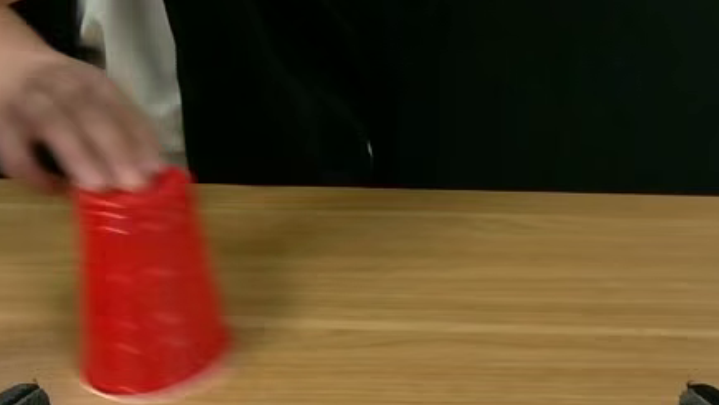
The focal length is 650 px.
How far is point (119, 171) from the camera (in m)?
0.362
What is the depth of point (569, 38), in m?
0.759
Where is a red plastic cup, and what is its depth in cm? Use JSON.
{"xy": [156, 333], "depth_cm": 36.1}
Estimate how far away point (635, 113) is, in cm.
80.9
